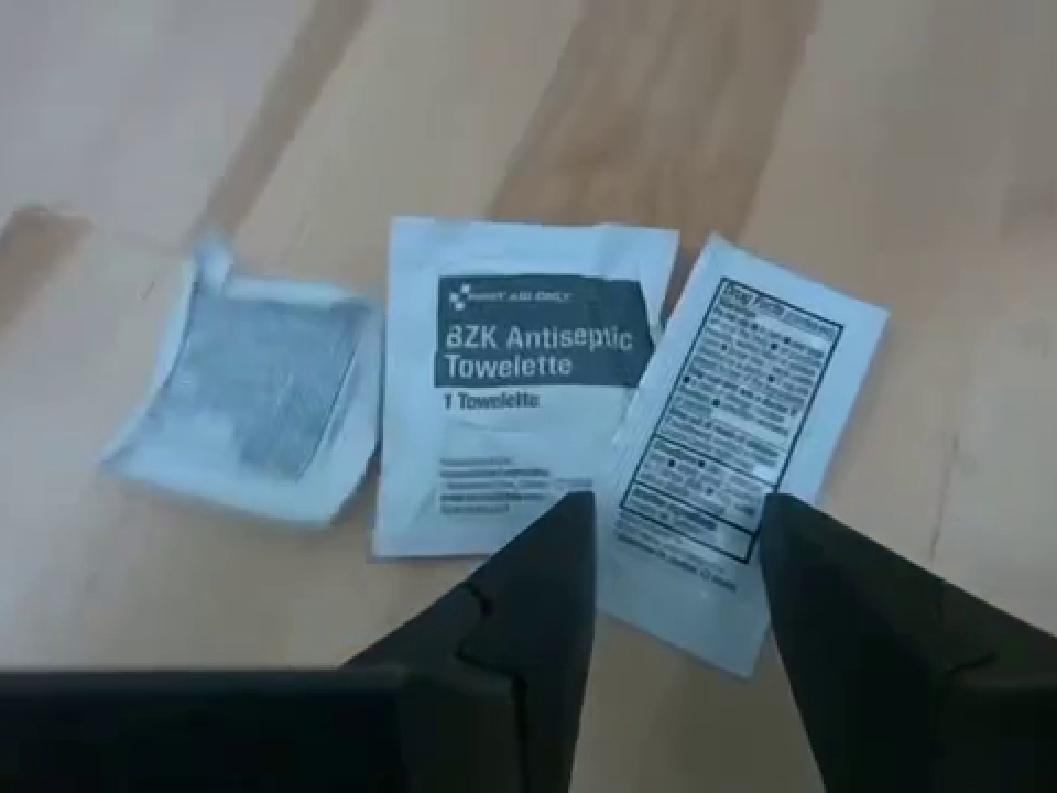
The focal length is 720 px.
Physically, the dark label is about 33 mm in length.
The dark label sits 111 mm from the camera.
